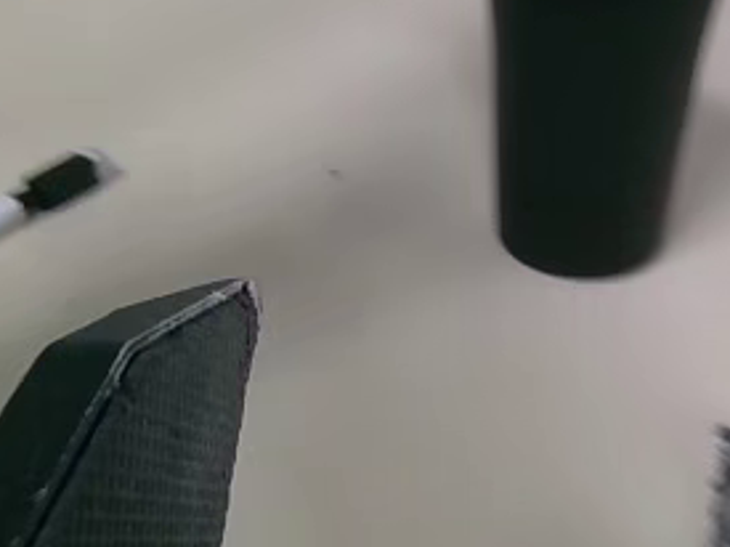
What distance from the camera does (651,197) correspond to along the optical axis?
330 millimetres

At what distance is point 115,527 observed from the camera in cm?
7.2

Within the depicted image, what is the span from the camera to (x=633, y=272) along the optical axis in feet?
1.121

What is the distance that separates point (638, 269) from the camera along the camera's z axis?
34.4 centimetres

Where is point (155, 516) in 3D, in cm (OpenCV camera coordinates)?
(-1.5, 1.7, 7.8)

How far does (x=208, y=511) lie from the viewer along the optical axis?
0.091 metres

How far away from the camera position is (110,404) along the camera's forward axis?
0.237ft

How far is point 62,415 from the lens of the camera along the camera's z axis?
7.1 centimetres

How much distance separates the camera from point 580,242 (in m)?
0.330

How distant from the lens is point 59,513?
6.5cm

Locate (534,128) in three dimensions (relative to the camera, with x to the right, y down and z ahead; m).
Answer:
(0.052, -0.044, 0.313)

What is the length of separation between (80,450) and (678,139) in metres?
0.290

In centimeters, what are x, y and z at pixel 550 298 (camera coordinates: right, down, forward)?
(6.0, 0.8, 33.4)
